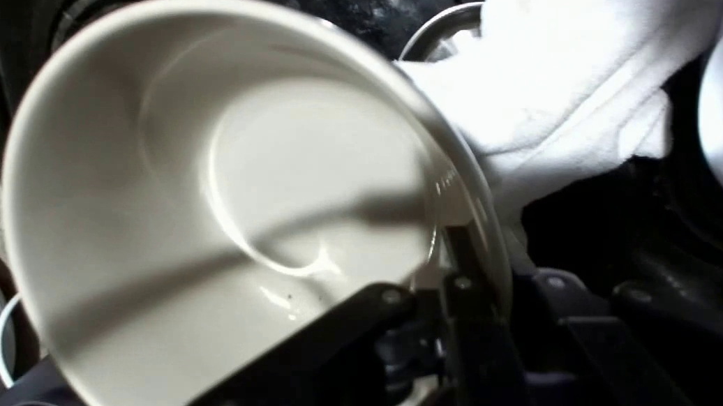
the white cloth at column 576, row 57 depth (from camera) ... 27 centimetres.
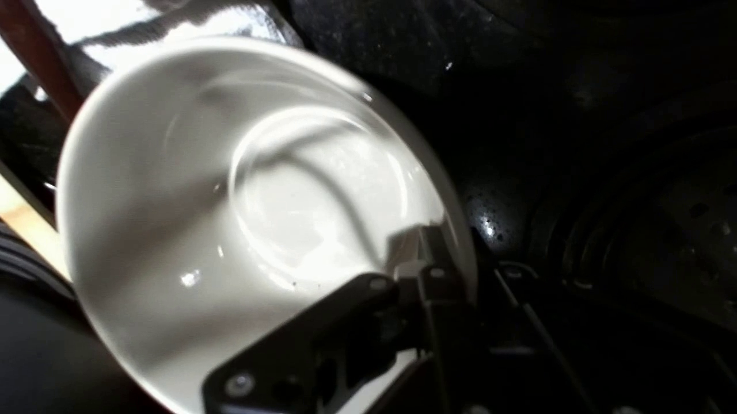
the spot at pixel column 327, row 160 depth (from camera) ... 20 centimetres.
